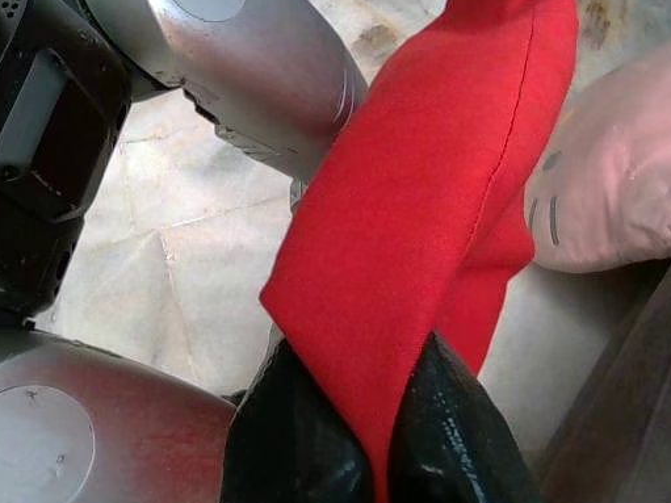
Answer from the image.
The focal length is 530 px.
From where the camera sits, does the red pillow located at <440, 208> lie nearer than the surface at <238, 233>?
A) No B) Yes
B
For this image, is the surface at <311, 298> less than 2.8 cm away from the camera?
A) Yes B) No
B
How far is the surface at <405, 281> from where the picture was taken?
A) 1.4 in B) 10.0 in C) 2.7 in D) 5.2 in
C
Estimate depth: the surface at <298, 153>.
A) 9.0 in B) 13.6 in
B
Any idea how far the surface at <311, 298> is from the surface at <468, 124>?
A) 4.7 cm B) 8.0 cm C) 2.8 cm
A
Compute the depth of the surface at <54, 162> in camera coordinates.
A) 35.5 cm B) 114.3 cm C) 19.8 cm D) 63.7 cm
C
